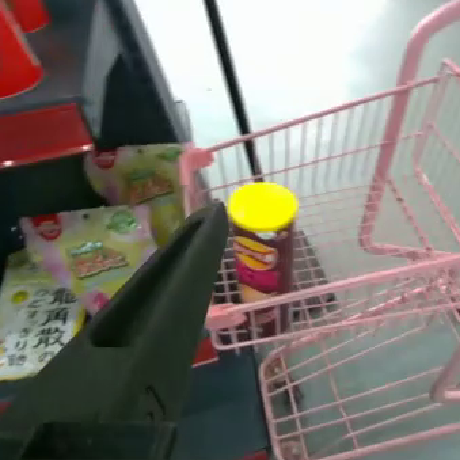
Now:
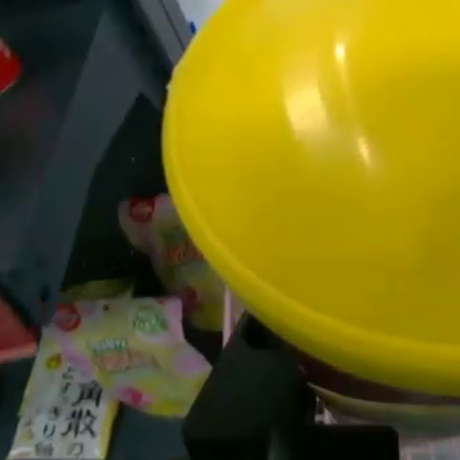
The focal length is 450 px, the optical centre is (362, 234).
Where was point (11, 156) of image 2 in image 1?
[61, 56]
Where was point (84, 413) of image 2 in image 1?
[53, 330]
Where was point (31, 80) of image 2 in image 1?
[59, 23]
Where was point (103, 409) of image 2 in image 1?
[71, 324]
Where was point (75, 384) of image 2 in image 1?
[42, 311]
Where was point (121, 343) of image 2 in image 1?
[97, 245]
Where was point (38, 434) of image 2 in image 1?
[11, 349]
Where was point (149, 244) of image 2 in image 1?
[111, 186]
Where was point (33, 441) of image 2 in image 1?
[6, 354]
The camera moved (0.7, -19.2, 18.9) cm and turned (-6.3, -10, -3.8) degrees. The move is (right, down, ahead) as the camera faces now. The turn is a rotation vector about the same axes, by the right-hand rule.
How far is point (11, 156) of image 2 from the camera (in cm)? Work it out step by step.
Match in image 1: (61, 56)
Lens distortion: small
With the camera's turn undone = (61, 56) rotated by (6.3, 10, 3.8) degrees = (165, -1)
Disparity in y = -1 - 156 = -157 px
Pixels from centre = -1 - 234 = -235 px
Depth = (focal length * move down - pixels from centre * move ahead) / disparity = (450 * (-19.2) - (-235) * 18.9) / (-157) = (-8640 - (-4441.5)) / (-157) = -4198.5 / (-157) = 26.7 cm
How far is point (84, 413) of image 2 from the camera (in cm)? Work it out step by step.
Match in image 1: (53, 330)
Lens distortion: small
With the camera's turn undone = (53, 330) rotated by (6.3, 10, 3.8) degrees = (157, 257)
Disparity in y = 257 - 413 = -156 px
Pixels from centre = 257 - 234 = 23 px
Depth = (focal length * move down - pixels from centre * move ahead) / disparity = (450 * (-19.2) - 23 * 18.9) / (-156) = (-8640 - 434.7) / (-156) = -9074.7 / (-156) = 58.2 cm
